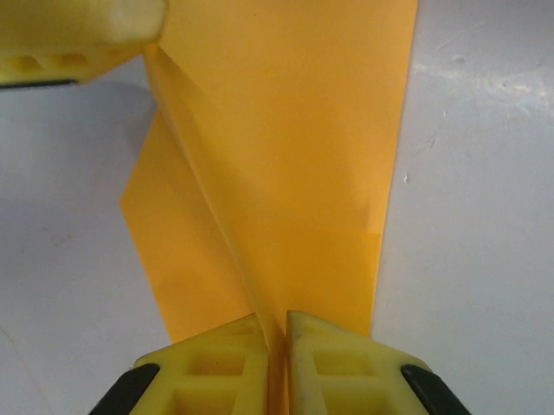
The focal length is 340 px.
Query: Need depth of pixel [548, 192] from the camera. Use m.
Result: 0.079 m
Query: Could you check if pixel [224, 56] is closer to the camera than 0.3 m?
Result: Yep
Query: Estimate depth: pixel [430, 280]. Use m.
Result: 0.085 m
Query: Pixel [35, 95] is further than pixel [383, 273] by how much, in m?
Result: 0.098 m
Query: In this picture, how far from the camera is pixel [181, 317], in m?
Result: 0.113 m
